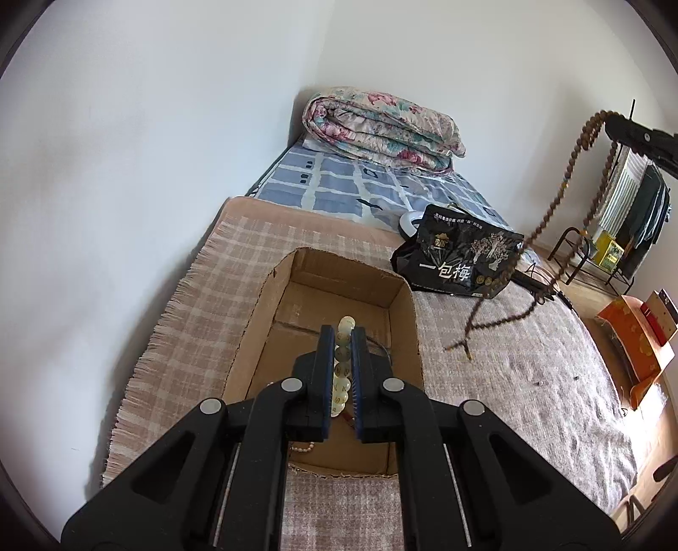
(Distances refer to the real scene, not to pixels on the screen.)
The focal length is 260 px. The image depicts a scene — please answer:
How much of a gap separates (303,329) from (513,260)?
405 mm

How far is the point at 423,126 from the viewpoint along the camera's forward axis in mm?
941

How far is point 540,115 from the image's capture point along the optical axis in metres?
1.196

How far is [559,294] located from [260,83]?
96.5cm

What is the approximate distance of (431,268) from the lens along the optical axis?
0.406 meters

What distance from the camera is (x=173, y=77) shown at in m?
0.182

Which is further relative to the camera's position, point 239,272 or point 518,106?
point 518,106

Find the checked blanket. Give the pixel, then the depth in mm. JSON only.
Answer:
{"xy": [212, 304], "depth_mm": 308}

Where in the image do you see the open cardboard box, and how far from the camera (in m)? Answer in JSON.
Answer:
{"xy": [407, 296], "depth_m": 0.331}

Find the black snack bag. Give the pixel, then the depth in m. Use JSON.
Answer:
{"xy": [457, 265], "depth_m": 0.417}

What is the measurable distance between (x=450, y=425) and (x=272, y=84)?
73.0cm

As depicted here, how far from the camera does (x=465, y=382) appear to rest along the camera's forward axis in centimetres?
30.6

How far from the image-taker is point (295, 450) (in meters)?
0.195

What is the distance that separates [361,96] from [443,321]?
93.2 centimetres

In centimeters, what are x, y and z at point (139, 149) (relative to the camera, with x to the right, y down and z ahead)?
(-20.0, -11.7, 18.1)

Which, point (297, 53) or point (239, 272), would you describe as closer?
point (239, 272)

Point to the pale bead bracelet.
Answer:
(342, 372)

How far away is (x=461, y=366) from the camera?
32.7cm

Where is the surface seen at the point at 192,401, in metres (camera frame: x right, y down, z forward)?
(-0.149, 0.135, 0.207)

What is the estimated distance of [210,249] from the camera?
0.384 metres

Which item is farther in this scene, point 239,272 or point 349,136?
point 349,136
